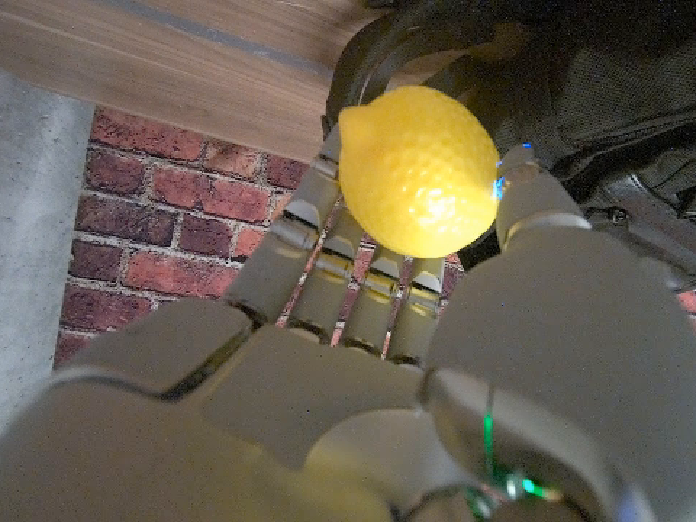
Prompt: Give me the range from the camera to point (100, 115).
(A) 0.58 m
(B) 1.12 m
(C) 2.15 m
Response: (A)

Prompt: Checking: how far is point (212, 250) from my camera right now?
(A) 0.59 m
(B) 0.35 m
Response: (A)

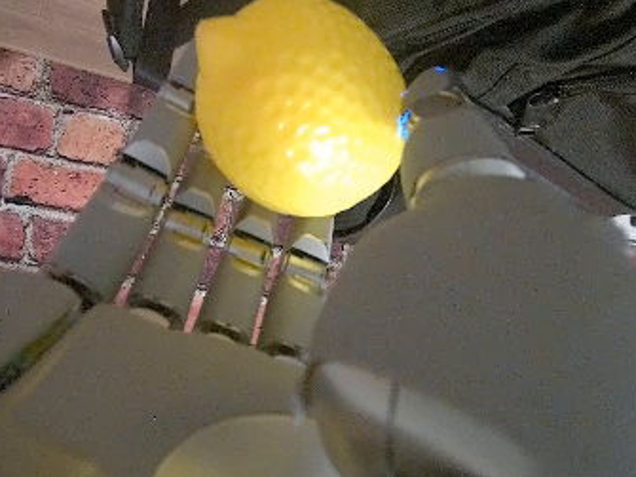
Prompt: Give me the range from the camera to point (395, 14).
(A) 0.11 m
(B) 0.21 m
Response: (B)

Prompt: Checking: how far is point (84, 113) from my camera right now?
(A) 0.89 m
(B) 0.34 m
(C) 0.21 m
(D) 0.55 m
Response: (D)

